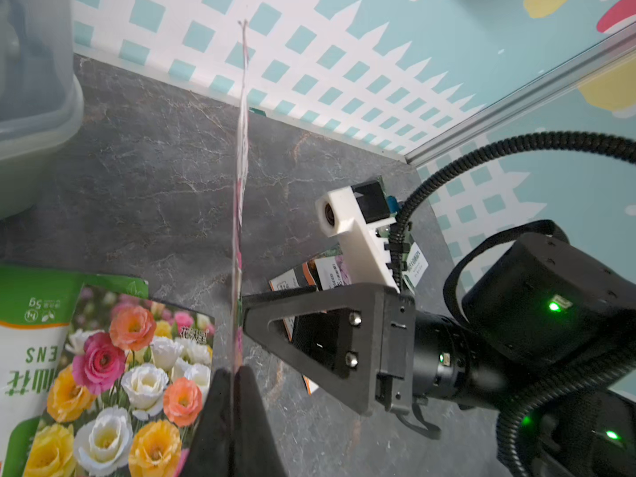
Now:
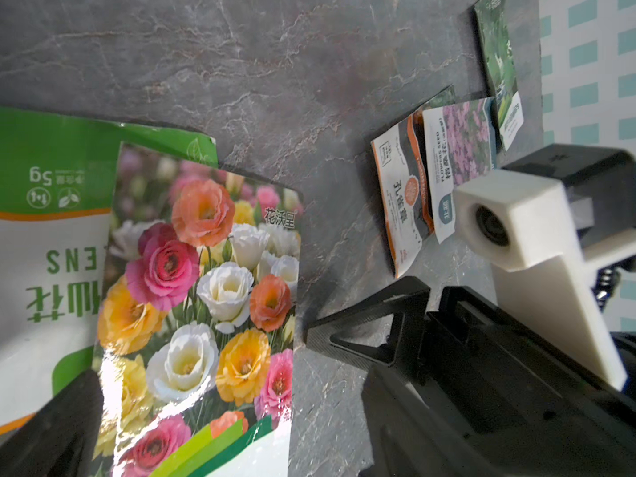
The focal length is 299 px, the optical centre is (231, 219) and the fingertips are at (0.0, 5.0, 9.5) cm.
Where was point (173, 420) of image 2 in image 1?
out of view
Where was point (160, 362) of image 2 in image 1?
[85, 434]
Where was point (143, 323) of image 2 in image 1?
[78, 400]
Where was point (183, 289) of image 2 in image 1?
[111, 379]
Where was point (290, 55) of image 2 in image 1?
[205, 231]
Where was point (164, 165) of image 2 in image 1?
[108, 296]
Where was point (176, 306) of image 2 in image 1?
[104, 392]
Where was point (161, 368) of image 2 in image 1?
[85, 439]
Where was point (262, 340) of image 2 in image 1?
[173, 432]
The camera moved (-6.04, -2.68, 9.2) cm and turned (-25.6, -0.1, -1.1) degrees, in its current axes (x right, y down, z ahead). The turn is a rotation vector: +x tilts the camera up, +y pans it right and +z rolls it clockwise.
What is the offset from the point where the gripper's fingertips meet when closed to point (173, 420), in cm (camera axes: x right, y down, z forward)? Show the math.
In image 1: out of view, so can't triangulate
Depth by eye ≈ 13.3 cm
Right of the camera ≈ -2.6 cm
Down from the camera ≈ 8.4 cm
Offset = (right, down, depth) - fingertips = (-2.6, 8.4, 13.3) - (0.0, 5.0, 9.5) = (-2.6, 3.4, 3.8) cm
Is that point where the fingertips would close? no
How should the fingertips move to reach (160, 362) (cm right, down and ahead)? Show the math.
In image 1: (85, 434)
Lens distortion: small, but non-square pixels can throw off triangulation
Depth by eye ≈ 13.0 cm
Right of the camera ≈ -3.1 cm
Down from the camera ≈ 5.8 cm
Offset = (right, down, depth) - fingertips = (-3.1, 5.8, 13.0) - (0.0, 5.0, 9.5) = (-3.1, 0.8, 3.5) cm
Is that point where the fingertips would close? no
